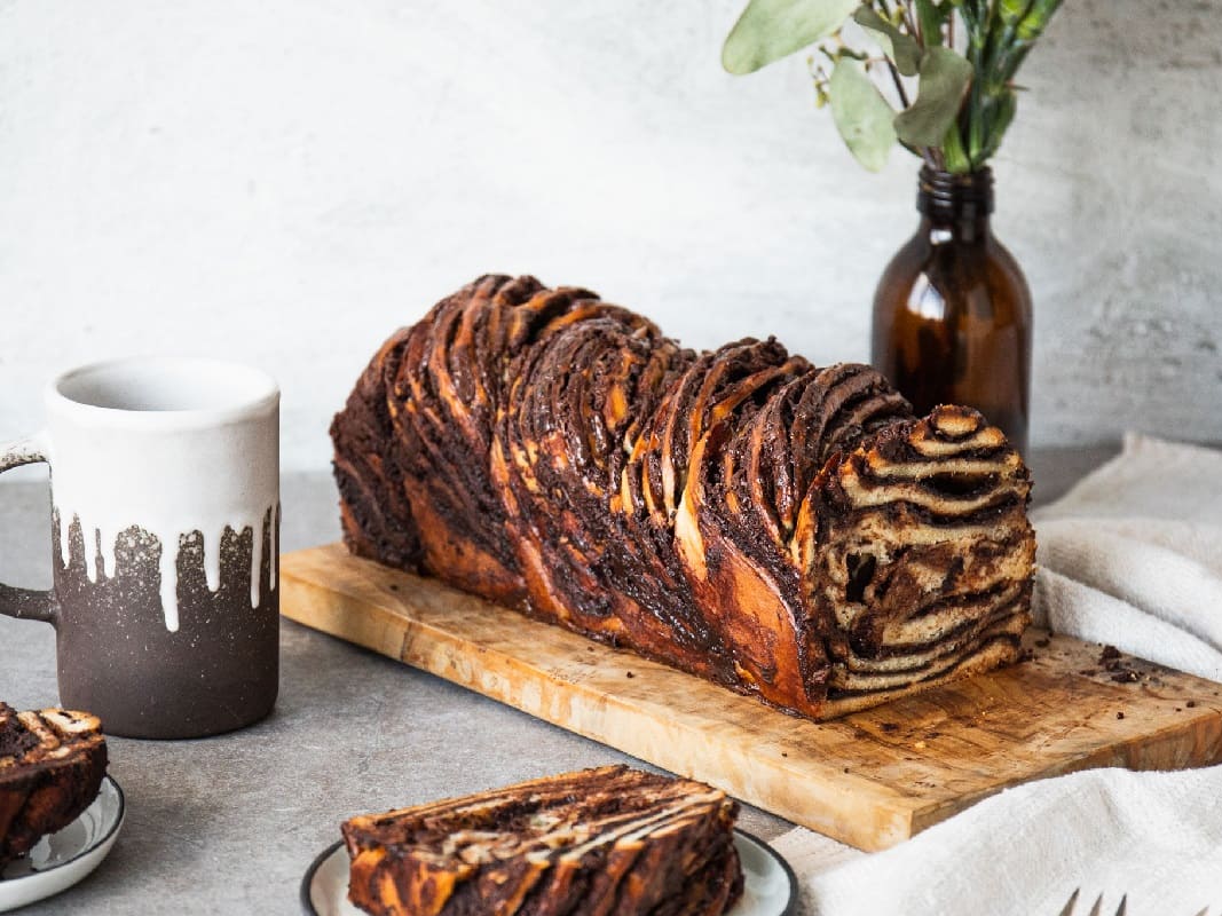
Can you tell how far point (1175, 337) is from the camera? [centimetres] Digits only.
143.2
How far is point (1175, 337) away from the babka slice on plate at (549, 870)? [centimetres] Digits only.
73.6
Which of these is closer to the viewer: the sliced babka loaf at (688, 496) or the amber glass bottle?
sliced babka loaf
